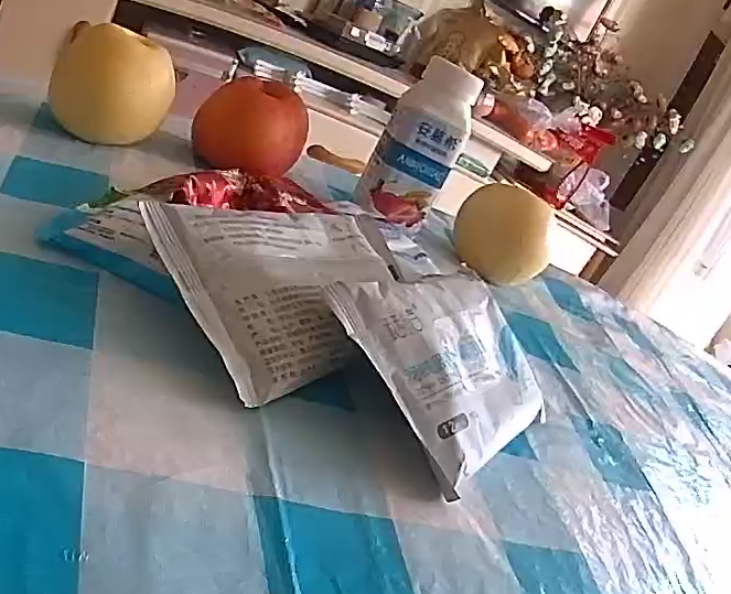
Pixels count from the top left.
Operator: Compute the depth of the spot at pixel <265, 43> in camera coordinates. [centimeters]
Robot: Estimated at 143.9 centimeters.
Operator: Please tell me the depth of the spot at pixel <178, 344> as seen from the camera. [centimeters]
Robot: About 25.8 centimeters.
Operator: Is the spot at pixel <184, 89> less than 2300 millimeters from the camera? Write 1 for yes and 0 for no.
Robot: 1
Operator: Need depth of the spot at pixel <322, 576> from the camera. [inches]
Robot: The camera is 7.6 inches from the spot at pixel <322, 576>.
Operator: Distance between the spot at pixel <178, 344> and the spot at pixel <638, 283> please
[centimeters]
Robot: Around 185.0 centimeters, point to point.
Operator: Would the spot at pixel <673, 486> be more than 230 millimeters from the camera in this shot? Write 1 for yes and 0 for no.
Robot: 1
